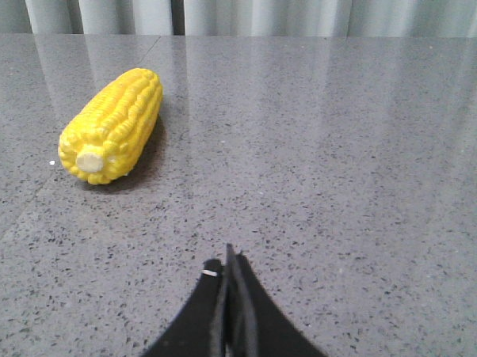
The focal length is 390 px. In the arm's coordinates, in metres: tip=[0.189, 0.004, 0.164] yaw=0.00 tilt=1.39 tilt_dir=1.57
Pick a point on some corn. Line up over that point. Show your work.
Corn: at (114, 123)
Going straight down, the gripper lands: below the picture
Offset right in the picture ~ -0.071 m
Offset up in the picture ~ 0.147 m
Picture right, in the arm's axes = (cos(yaw), sin(yaw)) = (cos(0.00), sin(0.00)) = (1.000, 0.000)
Picture up, in the arm's axes = (-sin(yaw), cos(yaw)) = (0.000, 1.000)
Move = offset right * picture right + offset up * picture up = -0.071 * (1.000, 0.000) + 0.147 * (0.000, 1.000) = (-0.071, 0.147) m
Goal = tip + move = (0.189, 0.004) + (-0.071, 0.147) = (0.118, 0.151) m
Length of the move = sqrt((-0.071)**2 + 0.147**2) = 0.163 m
Lined up to begin with (within 0.02 m)? 0.163 >= 0.02, so no
